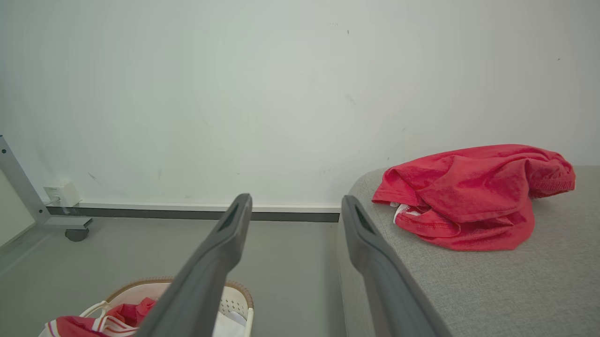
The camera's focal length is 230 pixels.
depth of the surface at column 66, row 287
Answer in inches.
24.4 inches
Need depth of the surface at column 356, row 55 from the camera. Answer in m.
0.574 metres
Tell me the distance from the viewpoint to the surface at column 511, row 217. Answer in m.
0.245 metres
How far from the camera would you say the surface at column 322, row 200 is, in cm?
79.9 centimetres
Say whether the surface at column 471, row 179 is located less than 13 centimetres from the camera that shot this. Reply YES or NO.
NO
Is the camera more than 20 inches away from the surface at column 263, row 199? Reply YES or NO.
YES
